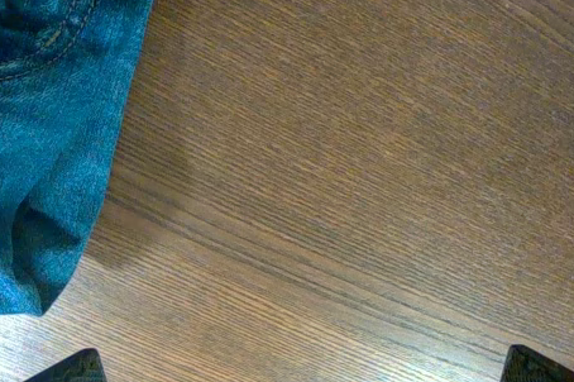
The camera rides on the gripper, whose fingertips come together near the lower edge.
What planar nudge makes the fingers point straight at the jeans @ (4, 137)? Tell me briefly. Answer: It needs 10.8 cm left and 3.6 cm up.
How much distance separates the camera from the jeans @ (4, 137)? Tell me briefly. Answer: About 14.6 cm.
